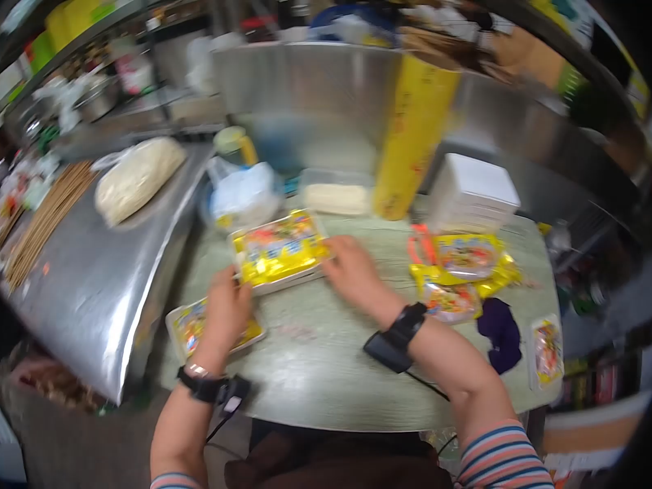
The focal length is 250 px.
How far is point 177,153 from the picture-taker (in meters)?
0.456

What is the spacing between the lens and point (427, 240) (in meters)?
0.528

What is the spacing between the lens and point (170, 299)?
0.444m

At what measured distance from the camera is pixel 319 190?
0.571 metres

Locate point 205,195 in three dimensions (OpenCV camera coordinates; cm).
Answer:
(-24.7, -10.2, 46.9)

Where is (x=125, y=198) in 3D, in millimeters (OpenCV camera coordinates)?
(-397, -94, 377)

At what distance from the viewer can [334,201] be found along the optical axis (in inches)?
22.41

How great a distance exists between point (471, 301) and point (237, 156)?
0.574 meters

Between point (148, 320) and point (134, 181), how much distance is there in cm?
27.9

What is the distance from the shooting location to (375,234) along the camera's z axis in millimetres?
554

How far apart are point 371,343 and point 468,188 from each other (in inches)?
13.40

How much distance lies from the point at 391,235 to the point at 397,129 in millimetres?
241

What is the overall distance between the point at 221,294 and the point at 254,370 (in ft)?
0.547

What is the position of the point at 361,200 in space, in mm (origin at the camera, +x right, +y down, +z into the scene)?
(81, -100, 564)

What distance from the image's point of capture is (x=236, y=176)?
45.6 cm

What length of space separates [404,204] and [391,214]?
38 mm

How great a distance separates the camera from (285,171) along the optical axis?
1.903ft

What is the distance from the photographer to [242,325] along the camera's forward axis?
0.327m
